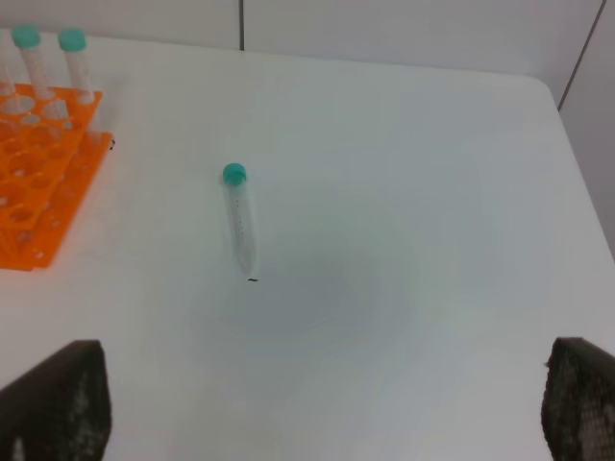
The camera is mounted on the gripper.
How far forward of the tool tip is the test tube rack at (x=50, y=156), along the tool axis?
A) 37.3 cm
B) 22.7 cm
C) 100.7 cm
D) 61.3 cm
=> A)
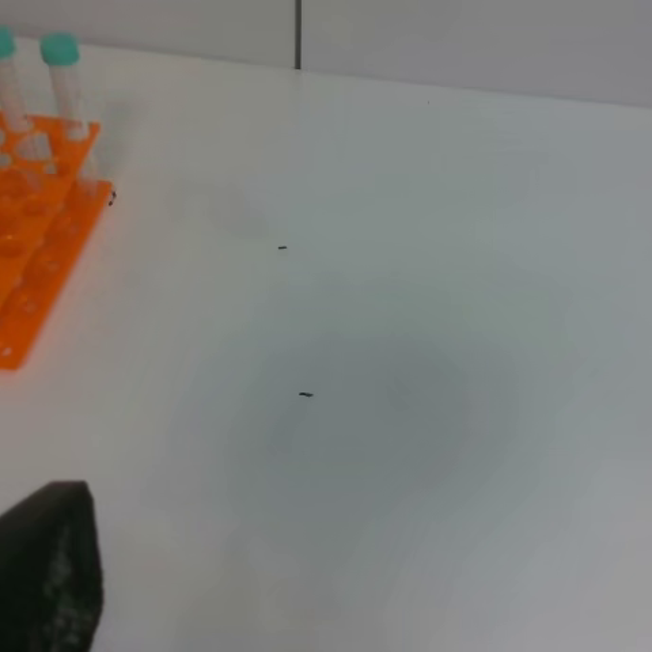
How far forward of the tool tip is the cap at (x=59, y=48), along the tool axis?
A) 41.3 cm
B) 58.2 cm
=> A)
